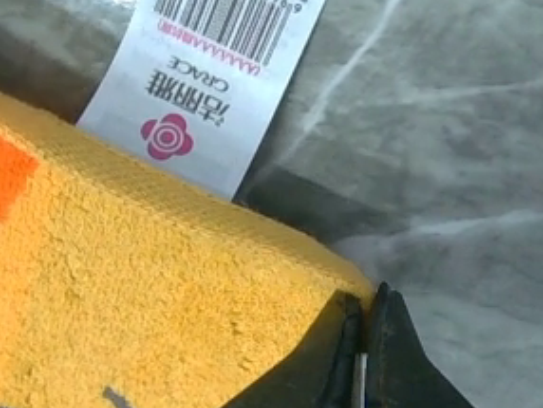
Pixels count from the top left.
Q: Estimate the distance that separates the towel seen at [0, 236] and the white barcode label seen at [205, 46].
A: Straight line: 60 millimetres.
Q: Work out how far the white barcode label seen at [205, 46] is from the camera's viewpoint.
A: I'd say 142 millimetres.
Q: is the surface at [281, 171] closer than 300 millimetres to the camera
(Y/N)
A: Y
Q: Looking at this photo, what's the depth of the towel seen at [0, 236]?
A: Estimated at 163 millimetres.
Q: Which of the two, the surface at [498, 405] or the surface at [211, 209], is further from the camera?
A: Looks like the surface at [498, 405].
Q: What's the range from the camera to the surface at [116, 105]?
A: Roughly 152 millimetres from the viewpoint.
